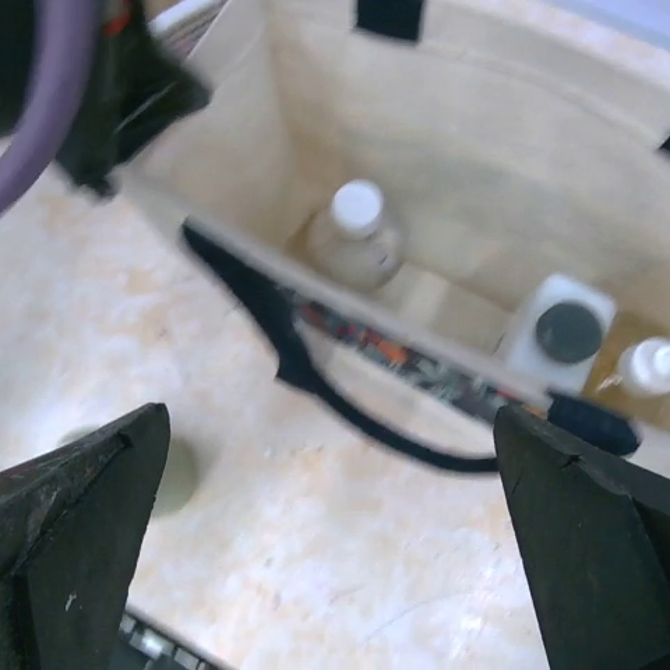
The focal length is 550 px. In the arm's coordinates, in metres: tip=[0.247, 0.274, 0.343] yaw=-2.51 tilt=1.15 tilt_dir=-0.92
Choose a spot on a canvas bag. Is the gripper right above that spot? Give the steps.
Canvas bag: at (508, 143)
Where the gripper would land: (351, 469)
Error right in the image ~ 0.097 m
Error up in the image ~ 0.182 m
Image right, in the arm's axes = (cos(yaw), sin(yaw)) = (cos(-2.51), sin(-2.51)) = (-0.807, -0.590)
Image up, in the arm's axes = (-sin(yaw), cos(yaw)) = (0.590, -0.807)
Move = error right * image right + error up * image up = 0.097 * (-0.807, -0.590) + 0.182 * (0.590, -0.807) = (0.029, -0.204) m
New position = tip + move = (0.247, 0.274) + (0.029, -0.204) = (0.276, 0.070) m
Length of the move = sqrt(0.029**2 + (-0.204)**2) = 0.206 m
Lined up (within 0.02 m)? 0.206 >= 0.02, so no
